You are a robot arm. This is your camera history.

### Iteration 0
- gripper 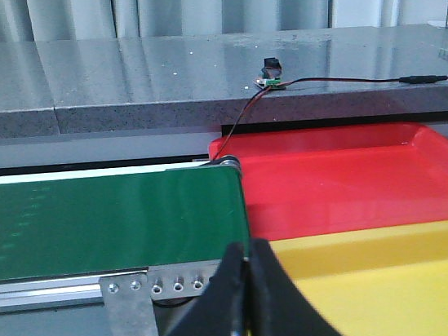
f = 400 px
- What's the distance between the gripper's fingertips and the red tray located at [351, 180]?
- 43.2 cm.
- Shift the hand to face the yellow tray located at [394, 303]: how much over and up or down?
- 12.1 cm to the right, 15.6 cm down.

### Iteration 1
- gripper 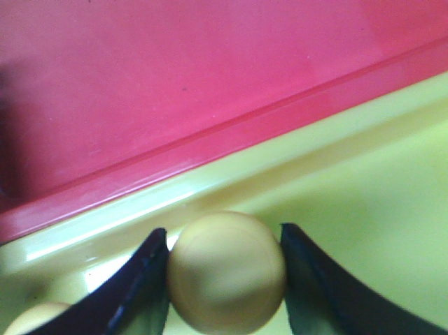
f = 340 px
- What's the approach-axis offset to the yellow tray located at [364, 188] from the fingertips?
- 7.8 cm.

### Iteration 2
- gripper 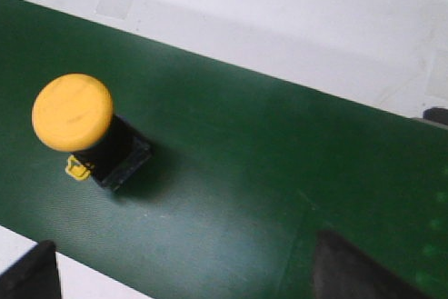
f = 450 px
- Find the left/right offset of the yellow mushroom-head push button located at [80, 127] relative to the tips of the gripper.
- 4.7 cm to the left.
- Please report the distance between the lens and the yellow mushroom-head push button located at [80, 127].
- 19.1 cm.
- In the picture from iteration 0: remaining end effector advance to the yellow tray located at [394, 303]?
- 17.7 cm.
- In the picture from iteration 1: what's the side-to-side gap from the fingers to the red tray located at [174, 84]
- 3.3 cm to the left.
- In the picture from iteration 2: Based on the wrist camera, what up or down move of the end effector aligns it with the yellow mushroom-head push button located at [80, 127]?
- 1.2 cm up.
